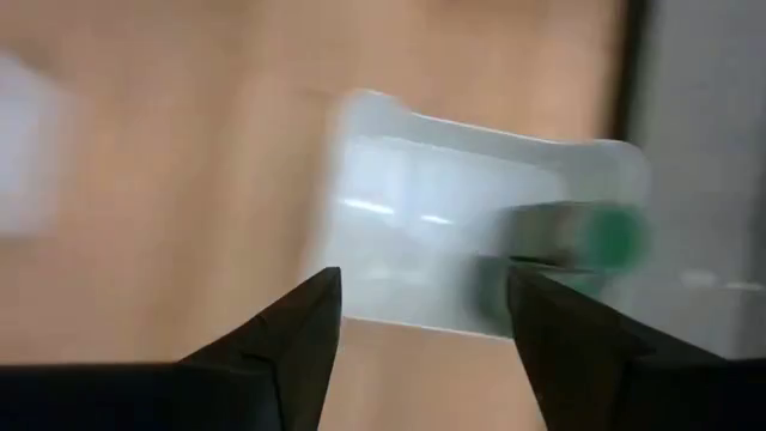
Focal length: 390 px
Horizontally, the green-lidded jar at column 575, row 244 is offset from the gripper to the right.
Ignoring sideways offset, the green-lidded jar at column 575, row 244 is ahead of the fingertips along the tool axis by 0.111 m.
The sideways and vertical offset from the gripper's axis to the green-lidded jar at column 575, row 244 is 0.099 m to the right and 0.039 m down.
